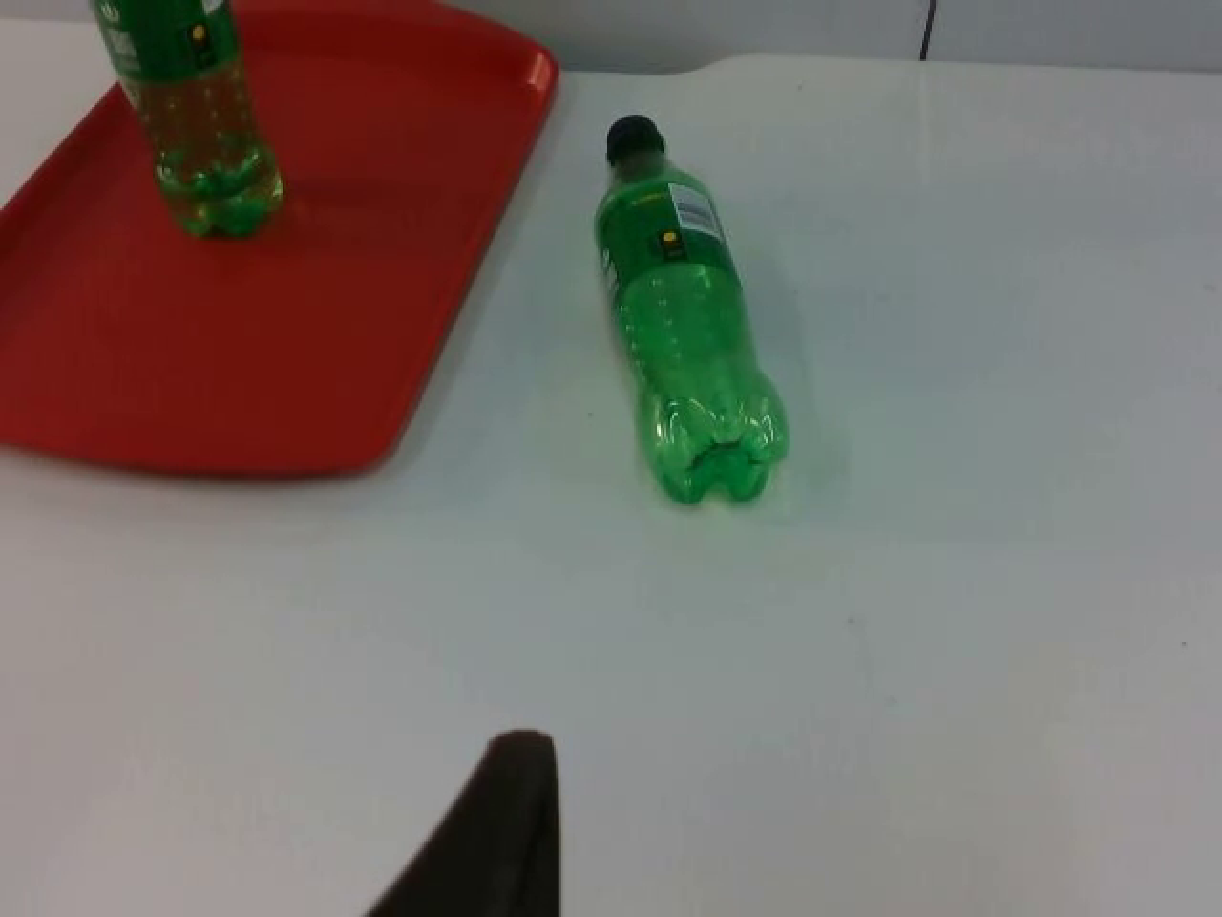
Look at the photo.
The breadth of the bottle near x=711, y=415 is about 5.7 cm.
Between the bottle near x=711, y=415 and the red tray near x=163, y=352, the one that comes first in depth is the bottle.
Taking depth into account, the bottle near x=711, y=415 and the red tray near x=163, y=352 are 27.4 cm apart.
